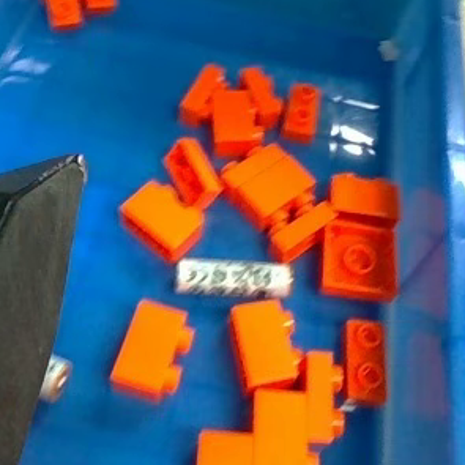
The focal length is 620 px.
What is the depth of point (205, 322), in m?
0.236
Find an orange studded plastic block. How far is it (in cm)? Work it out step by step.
Pixel: (147, 372)
Opposite edges: (139, 396), (168, 308)
Size in pixels = sqrt((168 - 139)^2 + (396 - 308)^2) = 93 px
True size: about 3.1 cm
Distance from the camera = focal length * true size / size in pixels = 620 * 3.1 / 93 = 20.7 cm
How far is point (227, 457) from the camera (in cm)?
19.6
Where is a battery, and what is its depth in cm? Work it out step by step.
Pixel: (199, 276)
Opposite edges: (177, 275), (292, 281)
Size in pixels = sqrt((292 - 177)^2 + (281 - 275)^2) = 115 px
True size: about 4.4 cm
Distance from the camera = focal length * true size / size in pixels = 620 * 4.4 / 115 = 23.7 cm
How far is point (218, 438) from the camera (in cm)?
19.9
